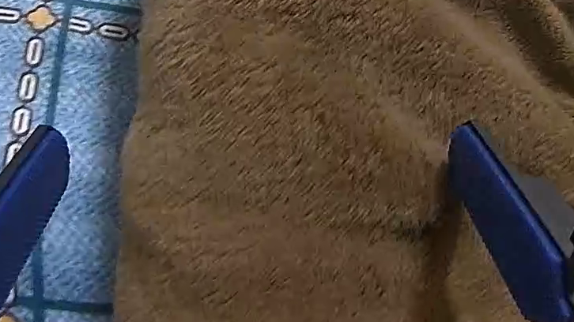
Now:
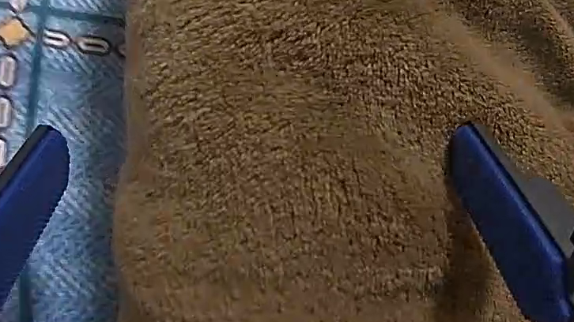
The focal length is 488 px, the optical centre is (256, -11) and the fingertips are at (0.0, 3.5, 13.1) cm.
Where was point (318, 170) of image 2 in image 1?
[299, 106]
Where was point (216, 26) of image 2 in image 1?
out of view
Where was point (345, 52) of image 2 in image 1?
[328, 9]
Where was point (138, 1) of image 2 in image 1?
out of view
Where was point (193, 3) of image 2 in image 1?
out of view
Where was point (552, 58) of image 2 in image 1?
[540, 39]
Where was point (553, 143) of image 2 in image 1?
[538, 112]
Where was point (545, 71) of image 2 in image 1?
[533, 51]
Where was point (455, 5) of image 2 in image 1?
out of view
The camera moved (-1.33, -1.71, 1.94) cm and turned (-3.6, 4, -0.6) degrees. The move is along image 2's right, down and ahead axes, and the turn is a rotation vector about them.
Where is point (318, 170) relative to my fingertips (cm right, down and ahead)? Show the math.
In image 1: (299, 106)
Lens distortion: too large to triangulate
Depth by eye ~ 9.5 cm
Right of the camera ~ 1.3 cm
Down from the camera ~ 3.8 cm
From the fingertips = (right, down, depth) - fingertips = (1.3, 3.8, 9.5) - (0.0, 3.5, 13.1) = (1.3, 0.3, -3.6) cm
Between the fingers? maybe
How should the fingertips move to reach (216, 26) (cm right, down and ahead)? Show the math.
In image 1: out of view, so can't triangulate
Depth by eye ~ 11.1 cm
Right of the camera = (x - centre x) * depth / focal length = (216 - 256) * 11.1 / 488 = -0.9 cm
Down from the camera = (y - centre y) * depth / focal length = (26 - (-11)) * 11.1 / 488 = 0.8 cm
From the fingertips = (right, down, depth) - fingertips = (-0.9, 0.8, 11.1) - (0.0, 3.5, 13.1) = (-0.9, -2.7, -2.0) cm
Between the fingers? no
